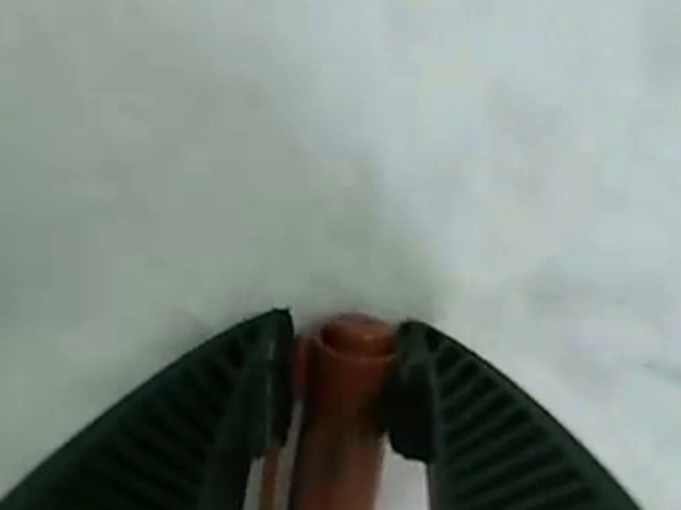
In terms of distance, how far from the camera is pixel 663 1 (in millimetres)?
117

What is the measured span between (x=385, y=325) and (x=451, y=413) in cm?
2.6

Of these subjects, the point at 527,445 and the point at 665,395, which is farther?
the point at 665,395

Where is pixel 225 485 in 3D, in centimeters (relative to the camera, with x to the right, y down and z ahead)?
(-1.3, 2.6, 10.4)

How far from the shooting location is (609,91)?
0.398ft

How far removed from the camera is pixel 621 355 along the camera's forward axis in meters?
0.14

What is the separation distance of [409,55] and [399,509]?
0.243 feet

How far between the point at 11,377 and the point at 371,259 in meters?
0.06

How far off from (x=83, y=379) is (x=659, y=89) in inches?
3.67

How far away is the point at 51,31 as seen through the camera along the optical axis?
121 millimetres

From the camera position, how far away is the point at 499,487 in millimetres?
98

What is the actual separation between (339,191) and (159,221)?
26 mm

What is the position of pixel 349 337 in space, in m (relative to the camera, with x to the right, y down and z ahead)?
(0.001, 0.012, 0.128)

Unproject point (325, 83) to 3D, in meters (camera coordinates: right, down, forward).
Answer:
(-0.002, -0.024, 0.122)

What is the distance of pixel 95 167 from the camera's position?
127 millimetres

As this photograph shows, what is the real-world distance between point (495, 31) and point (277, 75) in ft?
0.10

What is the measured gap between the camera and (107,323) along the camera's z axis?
134 millimetres

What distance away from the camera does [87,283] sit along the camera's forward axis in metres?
0.13

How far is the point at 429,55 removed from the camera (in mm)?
121
